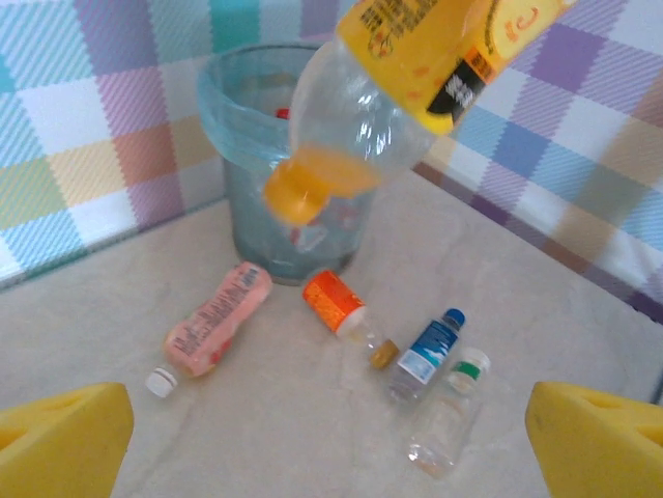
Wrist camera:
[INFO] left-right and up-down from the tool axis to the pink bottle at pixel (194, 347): left: 6.1 inches / down: 9.4 inches
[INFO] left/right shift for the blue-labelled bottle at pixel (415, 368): right: 4.3 inches
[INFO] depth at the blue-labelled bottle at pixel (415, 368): 19.5 inches
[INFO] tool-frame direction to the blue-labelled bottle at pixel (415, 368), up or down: down
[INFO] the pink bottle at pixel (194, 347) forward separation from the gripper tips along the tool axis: 12.2 inches
